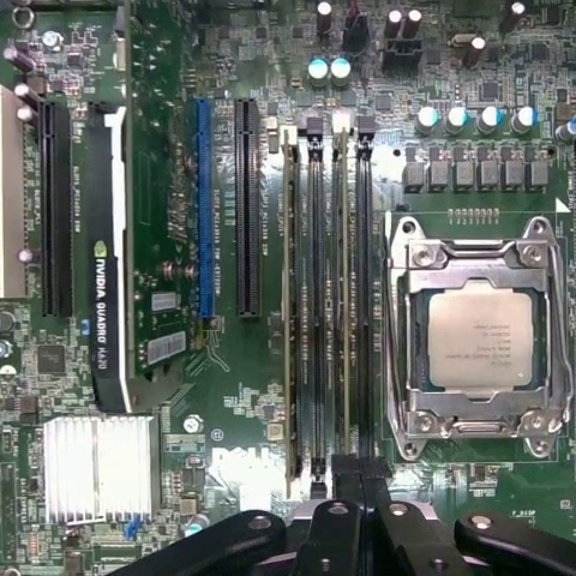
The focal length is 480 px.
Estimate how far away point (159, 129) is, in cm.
15.1
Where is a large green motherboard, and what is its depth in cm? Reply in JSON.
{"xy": [187, 191], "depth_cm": 17.9}
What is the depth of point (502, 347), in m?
0.20
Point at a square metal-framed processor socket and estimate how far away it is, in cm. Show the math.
Location: (481, 336)
Edges: (477, 241), (479, 439)
Apparent size = sqrt((479 - 477)**2 + (439 - 241)**2) = 198 px
Physical size ~ 8.3 cm
Distance = focal length * physical size / apparent size = 480 * 8.3 / 198 = 20.1 cm
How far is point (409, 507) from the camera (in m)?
0.12
